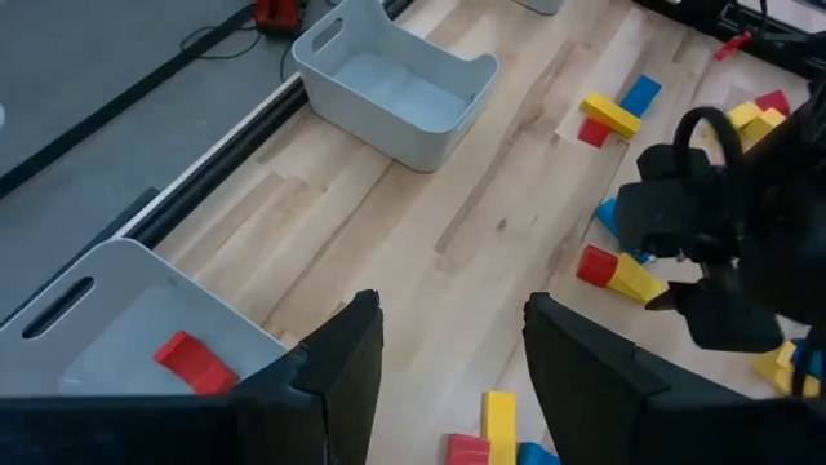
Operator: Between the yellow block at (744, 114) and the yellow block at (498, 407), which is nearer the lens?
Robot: The yellow block at (498, 407).
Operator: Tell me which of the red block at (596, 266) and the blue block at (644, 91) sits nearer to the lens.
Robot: The red block.
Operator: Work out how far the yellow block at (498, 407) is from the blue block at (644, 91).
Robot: 45.4 centimetres.
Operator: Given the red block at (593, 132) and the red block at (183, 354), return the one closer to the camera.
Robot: The red block at (183, 354).
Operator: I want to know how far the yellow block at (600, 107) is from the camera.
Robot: 52.4 centimetres.
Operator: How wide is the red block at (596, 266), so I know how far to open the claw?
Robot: 3.4 centimetres.
